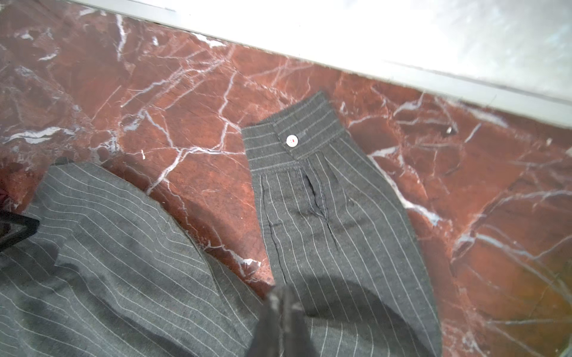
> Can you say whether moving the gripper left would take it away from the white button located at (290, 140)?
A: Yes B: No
A
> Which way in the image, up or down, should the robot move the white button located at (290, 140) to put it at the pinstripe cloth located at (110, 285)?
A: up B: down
B
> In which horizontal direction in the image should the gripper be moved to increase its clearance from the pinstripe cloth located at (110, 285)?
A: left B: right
B
